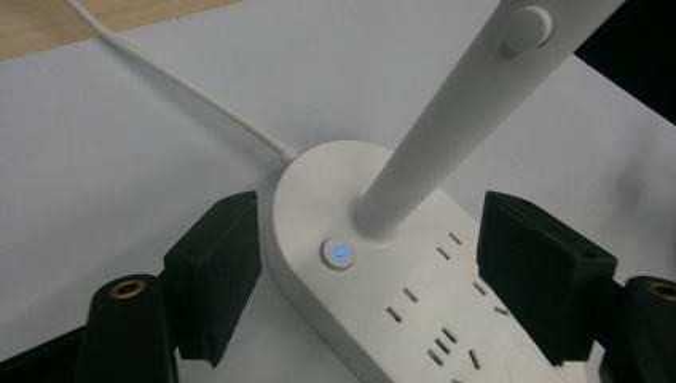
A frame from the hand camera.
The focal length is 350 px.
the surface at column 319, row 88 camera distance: 256 mm
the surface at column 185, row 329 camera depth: 68 mm
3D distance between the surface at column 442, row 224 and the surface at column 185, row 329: 145 mm
